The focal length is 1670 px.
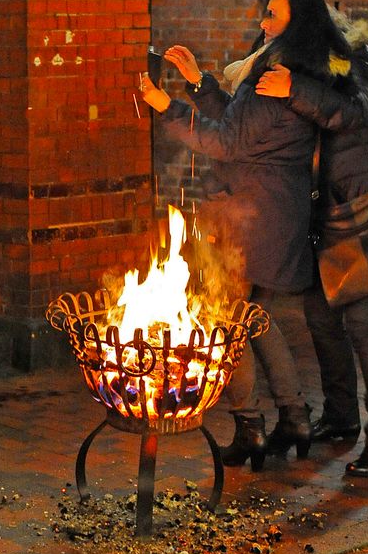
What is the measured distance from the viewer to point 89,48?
30.4 feet

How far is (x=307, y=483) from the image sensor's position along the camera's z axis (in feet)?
23.6

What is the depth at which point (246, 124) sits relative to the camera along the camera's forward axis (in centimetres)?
706

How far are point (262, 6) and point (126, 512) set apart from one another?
7.55ft

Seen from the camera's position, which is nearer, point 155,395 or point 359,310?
point 155,395

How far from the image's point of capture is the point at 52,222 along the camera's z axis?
30.3 ft

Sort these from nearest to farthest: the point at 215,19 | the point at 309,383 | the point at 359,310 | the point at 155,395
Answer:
the point at 155,395 < the point at 359,310 < the point at 309,383 < the point at 215,19

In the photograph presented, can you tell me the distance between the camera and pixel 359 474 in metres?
7.27

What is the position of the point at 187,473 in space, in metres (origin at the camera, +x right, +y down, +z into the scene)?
(0.02, 0.85, 7.28)

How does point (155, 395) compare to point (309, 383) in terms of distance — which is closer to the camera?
point (155, 395)

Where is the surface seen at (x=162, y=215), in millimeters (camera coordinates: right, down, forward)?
(-174, -497, 13488)

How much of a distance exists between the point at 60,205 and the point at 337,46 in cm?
256

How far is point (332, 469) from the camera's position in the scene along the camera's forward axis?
7.41 metres

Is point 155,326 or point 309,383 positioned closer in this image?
point 155,326

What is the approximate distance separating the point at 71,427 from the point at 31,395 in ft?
2.24

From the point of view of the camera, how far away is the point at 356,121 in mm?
7144

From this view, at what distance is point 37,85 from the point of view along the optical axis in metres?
9.07

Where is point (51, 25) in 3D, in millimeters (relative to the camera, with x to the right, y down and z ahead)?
(-726, -1377, 9105)

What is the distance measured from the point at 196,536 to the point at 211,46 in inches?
314

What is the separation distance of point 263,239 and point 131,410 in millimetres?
1211

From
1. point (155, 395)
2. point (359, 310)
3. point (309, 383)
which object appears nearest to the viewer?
point (155, 395)

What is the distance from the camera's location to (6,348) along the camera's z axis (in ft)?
30.3

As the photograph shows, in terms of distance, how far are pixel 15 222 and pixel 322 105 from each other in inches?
107
